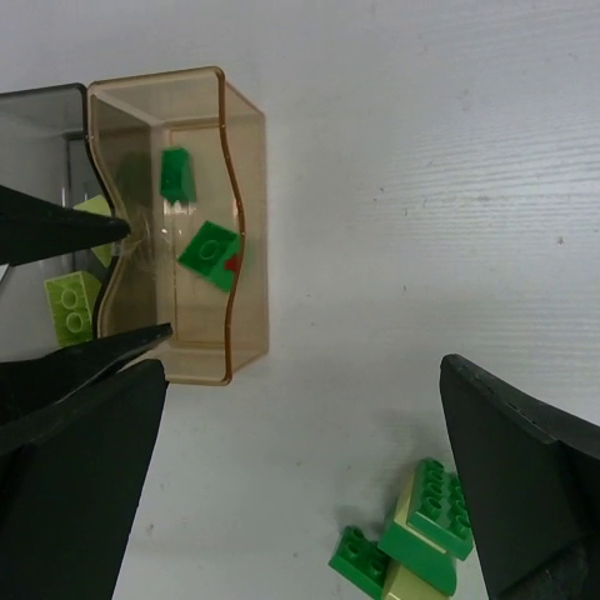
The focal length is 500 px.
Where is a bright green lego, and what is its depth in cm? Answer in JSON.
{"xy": [359, 561], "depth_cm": 28.4}
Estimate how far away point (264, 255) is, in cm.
30.9
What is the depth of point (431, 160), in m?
0.28
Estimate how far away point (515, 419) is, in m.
0.09
